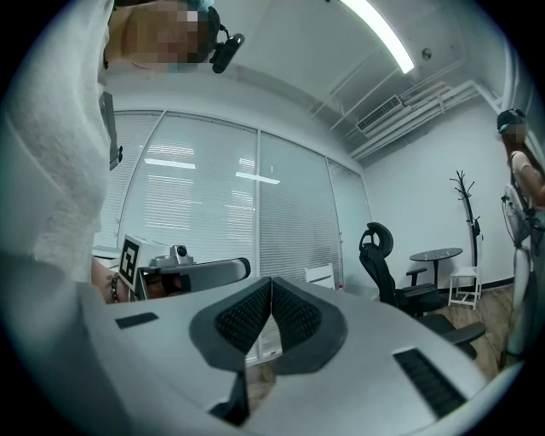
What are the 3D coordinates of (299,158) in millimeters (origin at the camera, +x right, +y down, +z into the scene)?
(337, -693, 1556)

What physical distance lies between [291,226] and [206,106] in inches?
66.36

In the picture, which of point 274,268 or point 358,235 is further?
point 358,235

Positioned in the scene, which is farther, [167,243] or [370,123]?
[370,123]

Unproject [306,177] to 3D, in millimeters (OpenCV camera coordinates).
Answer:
(405, -433, 1514)

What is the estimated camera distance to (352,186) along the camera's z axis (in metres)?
2.026

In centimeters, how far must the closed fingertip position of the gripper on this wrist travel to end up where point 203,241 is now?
92.6

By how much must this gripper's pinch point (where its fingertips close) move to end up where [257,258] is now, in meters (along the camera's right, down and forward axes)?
(-0.117, 0.315, 0.890)

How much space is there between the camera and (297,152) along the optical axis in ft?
5.206

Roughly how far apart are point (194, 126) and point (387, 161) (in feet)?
10.434

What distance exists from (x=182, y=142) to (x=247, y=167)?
665 mm

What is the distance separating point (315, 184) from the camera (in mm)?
1557

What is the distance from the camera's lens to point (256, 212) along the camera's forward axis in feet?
3.612

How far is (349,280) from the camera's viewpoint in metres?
1.425

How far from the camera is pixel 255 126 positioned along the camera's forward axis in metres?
1.343

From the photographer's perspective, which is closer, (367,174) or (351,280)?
(351,280)

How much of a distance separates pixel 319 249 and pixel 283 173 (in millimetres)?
925

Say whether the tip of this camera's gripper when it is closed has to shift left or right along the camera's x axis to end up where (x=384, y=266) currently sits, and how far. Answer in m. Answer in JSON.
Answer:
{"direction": "right", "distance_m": 0.412}

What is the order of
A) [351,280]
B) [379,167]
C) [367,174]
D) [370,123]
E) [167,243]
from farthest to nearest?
1. [367,174]
2. [379,167]
3. [370,123]
4. [351,280]
5. [167,243]

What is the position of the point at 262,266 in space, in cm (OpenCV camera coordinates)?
(-8.5, 44.0, 101.1)

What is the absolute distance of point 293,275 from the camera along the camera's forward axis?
3.639 feet

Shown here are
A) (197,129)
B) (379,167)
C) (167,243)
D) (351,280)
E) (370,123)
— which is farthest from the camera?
(379,167)

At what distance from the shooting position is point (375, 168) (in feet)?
7.051

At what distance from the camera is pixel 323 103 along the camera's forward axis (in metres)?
1.826

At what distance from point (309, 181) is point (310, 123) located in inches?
49.94

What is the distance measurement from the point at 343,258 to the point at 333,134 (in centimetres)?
234.7

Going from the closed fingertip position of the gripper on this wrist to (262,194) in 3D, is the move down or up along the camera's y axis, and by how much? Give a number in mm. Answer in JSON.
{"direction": "up", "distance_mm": 224}
